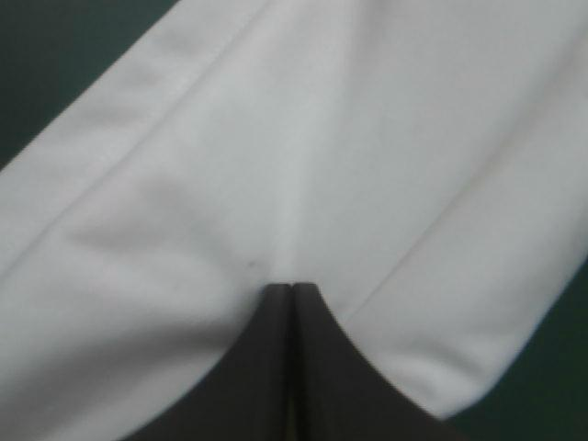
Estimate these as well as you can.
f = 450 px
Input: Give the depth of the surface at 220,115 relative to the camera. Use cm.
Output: 11.7 cm
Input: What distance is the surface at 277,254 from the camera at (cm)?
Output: 12.2 cm
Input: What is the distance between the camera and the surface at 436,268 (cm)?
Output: 13.3 cm
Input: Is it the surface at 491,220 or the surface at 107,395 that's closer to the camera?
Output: the surface at 107,395
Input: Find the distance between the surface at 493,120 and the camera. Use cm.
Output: 13.7 cm
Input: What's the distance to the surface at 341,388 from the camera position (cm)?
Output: 7.2 cm
